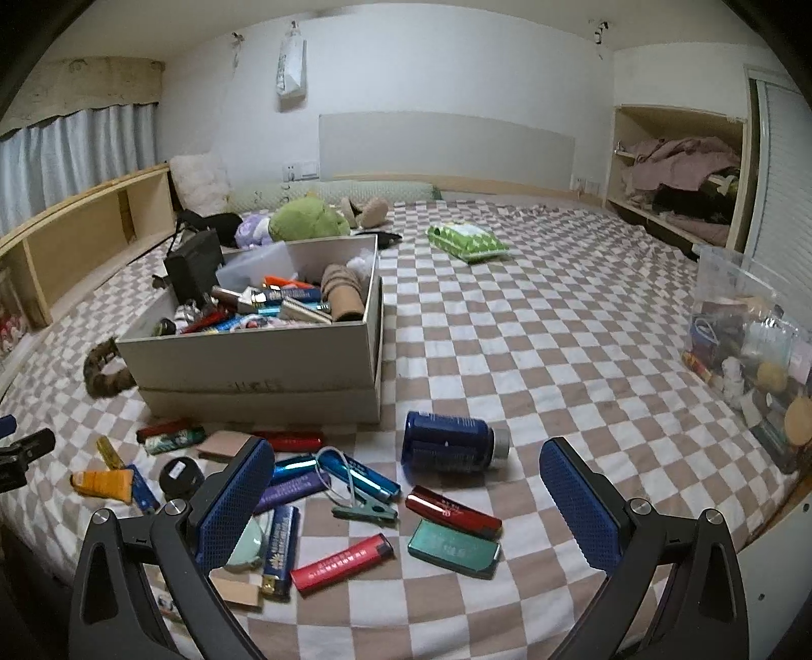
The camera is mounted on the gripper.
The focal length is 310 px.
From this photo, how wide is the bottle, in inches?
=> 1.9in
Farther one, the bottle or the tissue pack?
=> the tissue pack
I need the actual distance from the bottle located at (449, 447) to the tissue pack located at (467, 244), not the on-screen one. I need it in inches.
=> 19.9in
